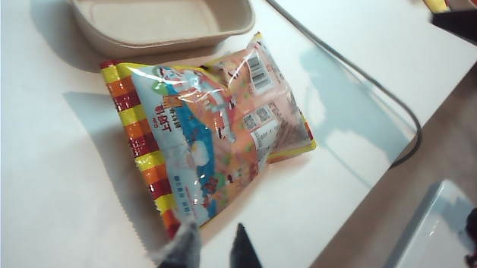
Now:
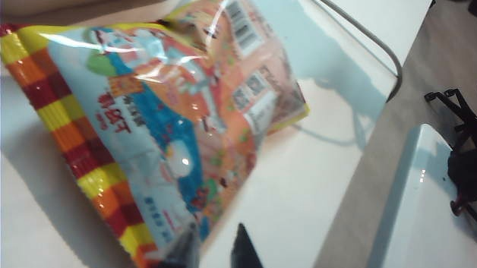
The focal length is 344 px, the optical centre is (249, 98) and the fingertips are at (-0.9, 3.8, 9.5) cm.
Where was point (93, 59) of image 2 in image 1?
[156, 84]
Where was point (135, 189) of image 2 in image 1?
[169, 169]
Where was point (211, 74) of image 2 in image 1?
[229, 101]
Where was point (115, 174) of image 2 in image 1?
[158, 158]
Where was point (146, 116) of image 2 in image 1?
[182, 122]
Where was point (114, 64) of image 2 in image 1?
[167, 88]
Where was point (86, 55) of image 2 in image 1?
[152, 82]
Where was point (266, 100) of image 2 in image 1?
[270, 126]
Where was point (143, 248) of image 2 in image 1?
[169, 211]
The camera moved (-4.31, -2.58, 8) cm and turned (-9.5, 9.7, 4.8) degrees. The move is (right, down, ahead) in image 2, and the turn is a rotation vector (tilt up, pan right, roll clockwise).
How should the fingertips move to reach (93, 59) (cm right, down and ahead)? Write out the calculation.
Same point in image 1: (156, 84)
Lens distortion: small
With the camera's turn undone = (156, 84) rotated by (9.5, -9.7, -4.8) degrees = (84, 34)
Disparity in y = 34 - 59 = -25 px
Pixels from centre = 34 - 98 = -64 px
Depth = (focal length * move down - pixels from centre * move ahead) / disparity = (344 * (-2.58) - (-64) * 8) / (-25) = (-887.52 - (-512)) / (-25) = -375.52 / (-25) = 15.0 cm
Right of the camera = (x - centre x) * depth / focal length = (93 - 249) * 15.0 / 344 = -6.8 cm
Down from the camera = (y - centre y) * depth / focal length = (59 - 98) * 15.0 / 344 = -1.7 cm
Offset = (right, down, depth) - fingertips = (-6.8, -1.7, 15.0) - (-0.9, 3.8, 9.5) = (-5.9, -5.5, 5.5) cm
If I closed now, would that point be between the fingertips? no
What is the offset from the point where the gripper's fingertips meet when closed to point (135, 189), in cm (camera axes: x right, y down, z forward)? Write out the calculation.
Same point in image 1: (169, 169)
Lens distortion: small
With the camera's turn undone = (169, 169) rotated by (9.5, -9.7, -4.8) degrees = (111, 122)
Disparity in y = 122 - 189 = -67 px
Pixels from centre = 122 - 98 = 24 px
Depth = (focal length * move down - pixels from centre * move ahead) / disparity = (344 * (-2.58) - 24 * 8) / (-67) = (-887.52 - 192) / (-67) = -1079.52 / (-67) = 16.1 cm
Right of the camera = (x - centre x) * depth / focal length = (135 - 249) * 16.1 / 344 = -5.3 cm
Down from the camera = (y - centre y) * depth / focal length = (189 - 98) * 16.1 / 344 = 4.3 cm
Offset = (right, down, depth) - fingertips = (-5.3, 4.3, 16.1) - (-0.9, 3.8, 9.5) = (-4.4, 0.5, 6.6) cm
If I closed now, would that point be between the fingertips? no
